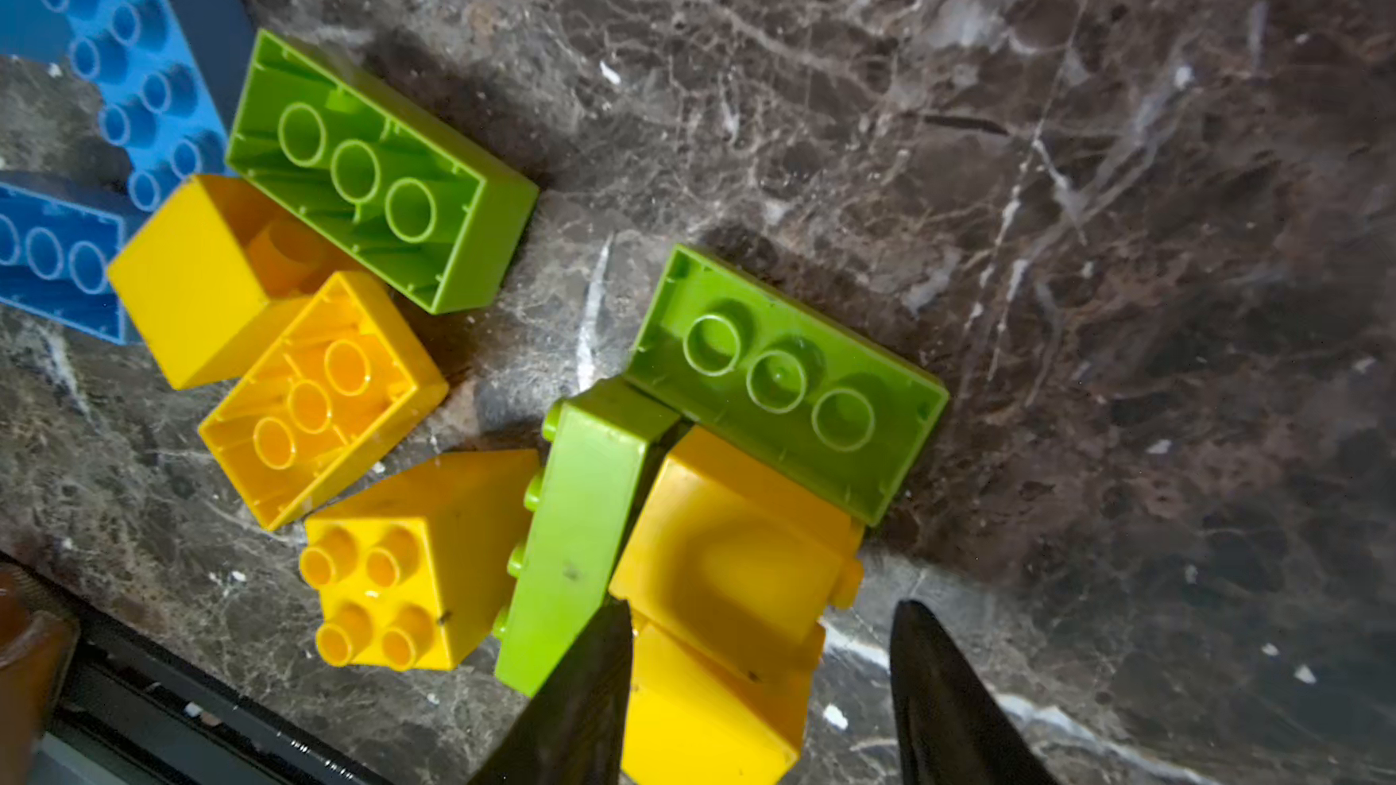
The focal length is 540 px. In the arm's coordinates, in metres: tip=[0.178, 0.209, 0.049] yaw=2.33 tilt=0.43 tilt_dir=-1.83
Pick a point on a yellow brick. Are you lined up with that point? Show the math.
Yellow brick: pixel (725, 575)
Going straight down, the gripper lands at: (761, 601)
Offset right in the image ≈ -0.007 m
Offset up in the image ≈ 0.004 m
Image right, in the arm's axes = (cos(yaw), sin(yaw)) = (cos(2.33), sin(2.33)) = (-0.688, 0.725)
Image up, in the arm's axes = (-sin(yaw), cos(yaw)) = (-0.725, -0.688)
Move = offset right × image right + offset up × image up = -0.007 × (-0.688, 0.725) + 0.004 × (-0.725, -0.688) = (0.002, -0.008) m
New position = tip + move = (0.178, 0.209) + (0.002, -0.008) = (0.180, 0.201) m
Length of the move = √(0.002² + (-0.008)²) = 0.008 m
Lined up (within 0.02 m)? 0.008 < 0.02, so yes
